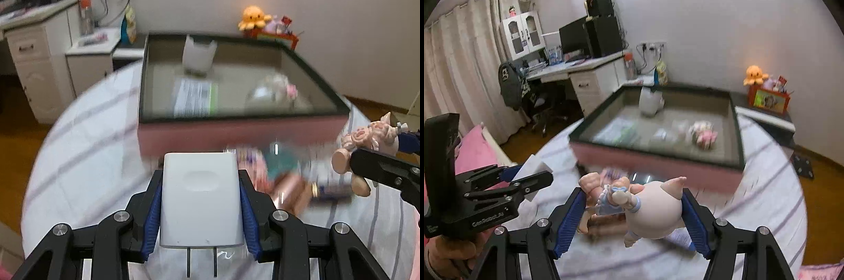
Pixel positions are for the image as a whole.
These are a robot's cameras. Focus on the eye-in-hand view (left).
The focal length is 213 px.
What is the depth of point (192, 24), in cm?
131.8
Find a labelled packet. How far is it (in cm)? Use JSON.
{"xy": [195, 98], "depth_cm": 25.4}
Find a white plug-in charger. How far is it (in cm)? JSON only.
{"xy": [202, 199], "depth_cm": 9.5}
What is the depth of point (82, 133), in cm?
23.5
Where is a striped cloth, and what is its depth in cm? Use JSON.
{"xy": [83, 170], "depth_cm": 19.6}
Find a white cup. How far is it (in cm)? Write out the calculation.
Position in the image: (199, 55)
Opposite edges: (182, 53), (212, 60)
Span in the image = sqrt((212 - 182)^2 + (60 - 53)^2) = 31 px
Real span ≈ 5.1 cm
Distance from the camera = focal length * real span / span in the image = 213 * 5.1 / 31 = 35.0 cm
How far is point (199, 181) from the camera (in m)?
0.100
